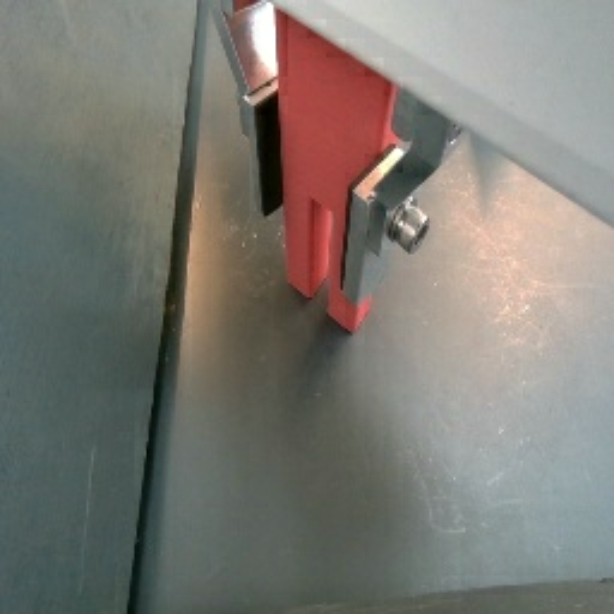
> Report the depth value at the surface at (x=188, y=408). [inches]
6.3 inches
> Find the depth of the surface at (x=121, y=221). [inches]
6.6 inches
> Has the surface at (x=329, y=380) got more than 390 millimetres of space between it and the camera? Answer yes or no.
no
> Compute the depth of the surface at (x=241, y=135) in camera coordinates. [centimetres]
23.5 centimetres
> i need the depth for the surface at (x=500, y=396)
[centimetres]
16.2 centimetres
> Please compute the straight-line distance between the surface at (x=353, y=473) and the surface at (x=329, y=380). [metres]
0.032 metres
